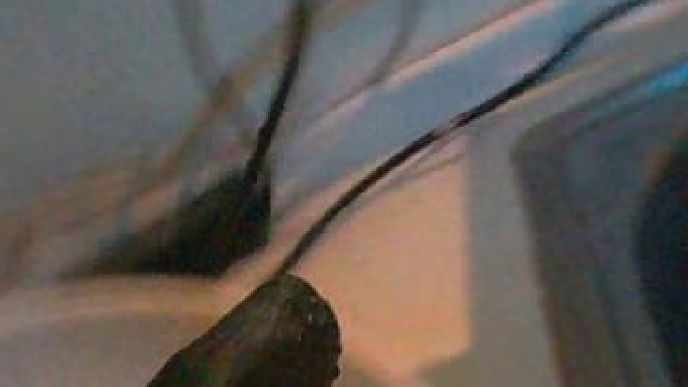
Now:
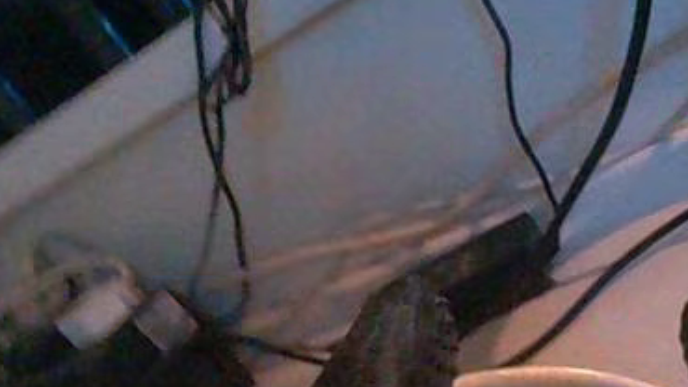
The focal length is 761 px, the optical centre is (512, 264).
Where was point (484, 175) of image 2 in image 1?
[185, 125]
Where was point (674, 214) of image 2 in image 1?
[393, 158]
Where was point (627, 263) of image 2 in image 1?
[346, 210]
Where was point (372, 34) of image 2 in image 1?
out of view
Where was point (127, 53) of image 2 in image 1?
out of view
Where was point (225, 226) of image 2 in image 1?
out of view
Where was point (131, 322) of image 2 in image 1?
out of view
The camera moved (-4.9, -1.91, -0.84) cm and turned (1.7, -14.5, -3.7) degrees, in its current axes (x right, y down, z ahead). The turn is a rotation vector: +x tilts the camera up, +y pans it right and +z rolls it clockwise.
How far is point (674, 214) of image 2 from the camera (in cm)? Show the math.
In image 1: (393, 158)
Lens distortion: small
With the camera's turn undone = (393, 158) rotated by (-1.7, 14.5, 3.7) degrees = (593, 180)
Disparity in x = 593 - 674 = -81 px
Pixels from centre = 593 - 512 = 81 px
Depth = (focal length * move right - pixels from centre * move ahead) / disparity = (761 * (-4.9) - 81 * (-0.84)) / (-81) = (-3728.9 - (-68.04)) / (-81) = -3660.86 / (-81) = 45.2 cm
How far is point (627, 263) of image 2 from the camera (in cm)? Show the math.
In image 1: (346, 210)
Lens distortion: small
With the camera's turn undone = (346, 210) rotated by (-1.7, 14.5, 3.7) degrees = (544, 229)
Disparity in x = 544 - 627 = -83 px
Pixels from centre = 544 - 512 = 32 px
Depth = (focal length * move right - pixels from centre * move ahead) / disparity = (761 * (-4.9) - 32 * (-0.84)) / (-83) = (-3728.9 - (-26.88)) / (-83) = -3702.02 / (-83) = 44.6 cm
